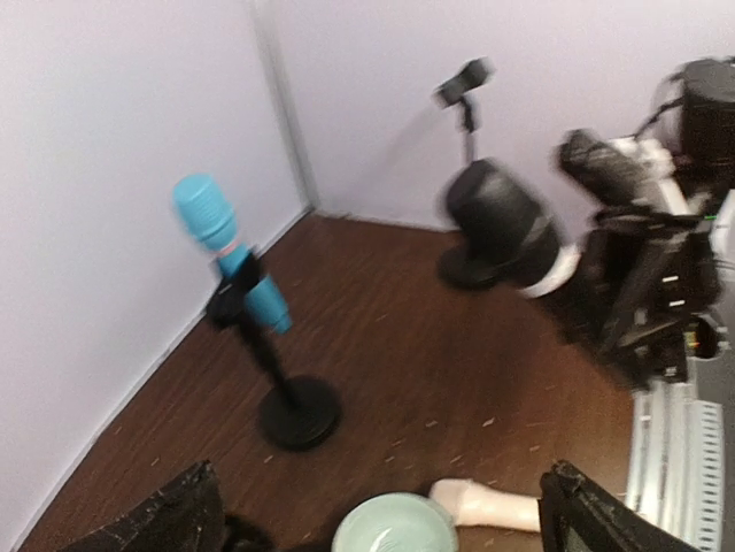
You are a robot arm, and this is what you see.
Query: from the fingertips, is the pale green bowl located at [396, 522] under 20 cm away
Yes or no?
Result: No
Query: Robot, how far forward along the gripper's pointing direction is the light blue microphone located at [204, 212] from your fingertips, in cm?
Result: 21.5 cm more.
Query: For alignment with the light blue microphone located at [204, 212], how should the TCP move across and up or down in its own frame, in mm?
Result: To line the gripper up with the light blue microphone located at [204, 212] in its own frame, it should move 139 mm left and 26 mm up.
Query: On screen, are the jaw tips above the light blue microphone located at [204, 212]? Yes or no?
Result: No.
